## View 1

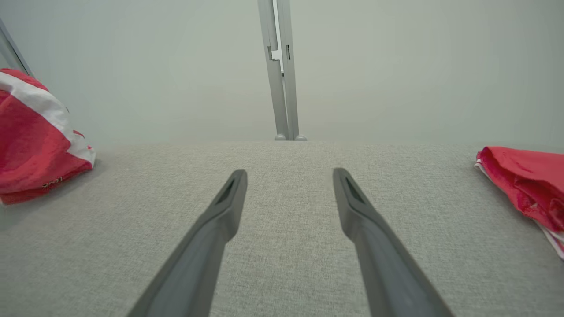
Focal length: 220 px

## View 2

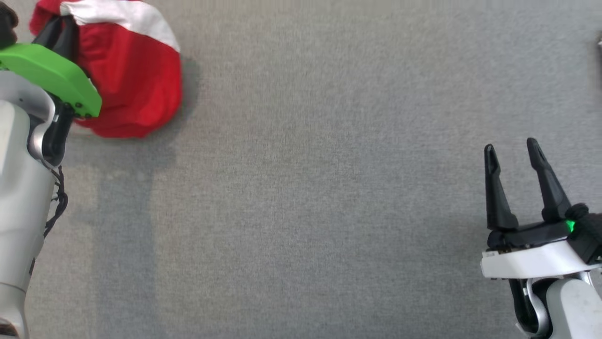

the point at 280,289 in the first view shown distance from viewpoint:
16.3 cm
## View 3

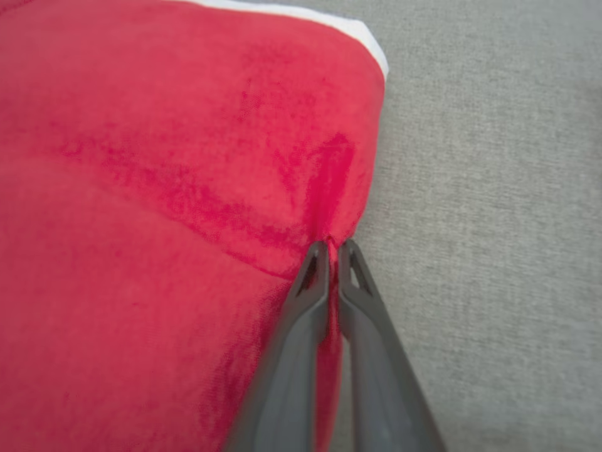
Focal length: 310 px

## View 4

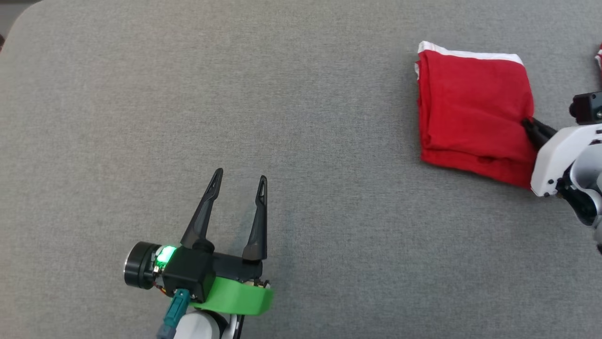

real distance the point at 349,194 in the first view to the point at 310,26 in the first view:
56.8 cm
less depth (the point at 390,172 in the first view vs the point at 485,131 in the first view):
The point at 390,172 in the first view
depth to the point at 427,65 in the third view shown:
14.2 cm
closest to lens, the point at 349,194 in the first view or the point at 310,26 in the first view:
The point at 349,194 in the first view
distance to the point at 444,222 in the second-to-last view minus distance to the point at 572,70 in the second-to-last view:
-2.6 cm
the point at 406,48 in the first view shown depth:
51.8 cm
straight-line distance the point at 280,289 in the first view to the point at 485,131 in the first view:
71.5 cm
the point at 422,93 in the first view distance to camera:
56.1 cm
